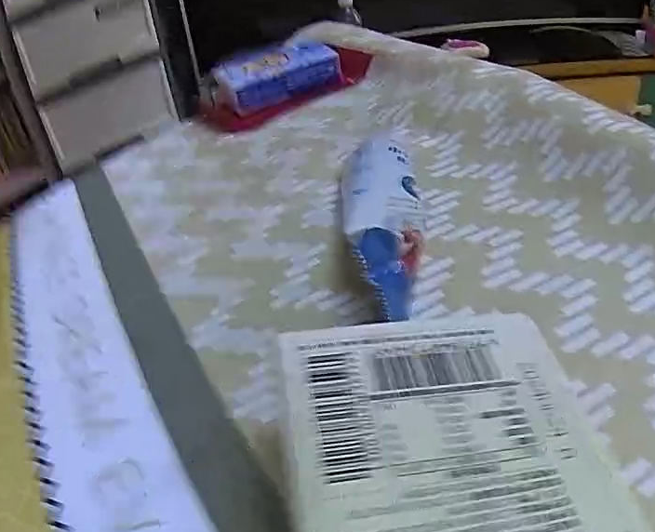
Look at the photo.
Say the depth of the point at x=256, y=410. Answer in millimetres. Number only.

174

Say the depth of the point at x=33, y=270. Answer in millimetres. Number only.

275

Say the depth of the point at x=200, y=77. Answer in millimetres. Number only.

1403

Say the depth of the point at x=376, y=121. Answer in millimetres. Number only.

315

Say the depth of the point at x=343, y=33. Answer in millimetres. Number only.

389

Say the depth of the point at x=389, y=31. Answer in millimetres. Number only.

1499

